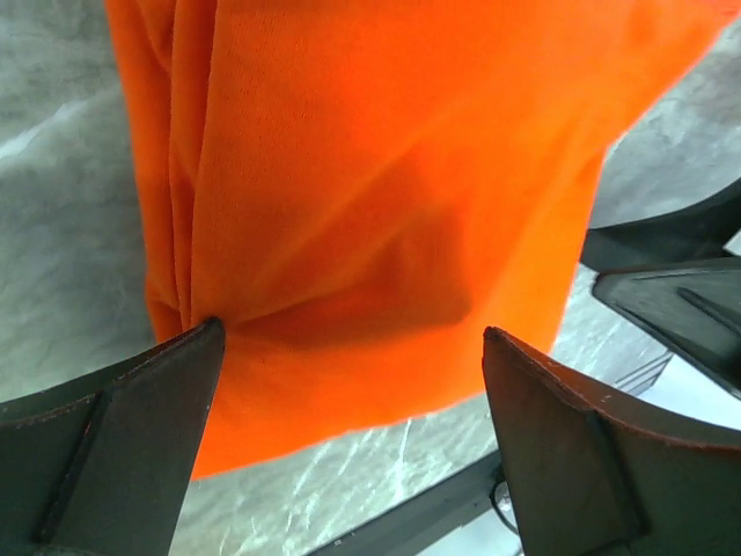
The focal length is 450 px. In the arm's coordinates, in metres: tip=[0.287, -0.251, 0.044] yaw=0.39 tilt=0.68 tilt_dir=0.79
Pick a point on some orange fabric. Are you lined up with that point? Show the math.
Orange fabric: pixel (366, 174)
Spot straight below the gripper: (342, 326)
Error right in the picture: about 0.011 m
Error up in the picture: about 0.052 m
Picture right, in the arm's axes = (cos(yaw), sin(yaw)) = (cos(0.39), sin(0.39)) = (0.925, 0.380)
Picture up, in the arm's axes = (-sin(yaw), cos(yaw)) = (-0.380, 0.925)
Move = error right * picture right + error up * picture up = 0.011 * (0.925, 0.380) + 0.052 * (-0.380, 0.925) = (-0.010, 0.052) m
New position = tip + move = (0.287, -0.251) + (-0.010, 0.052) = (0.277, -0.199) m
Length of the move = sqrt((-0.010)^2 + 0.052^2) = 0.053 m
Lined up (within 0.02 m)? 0.053 >= 0.02, so no
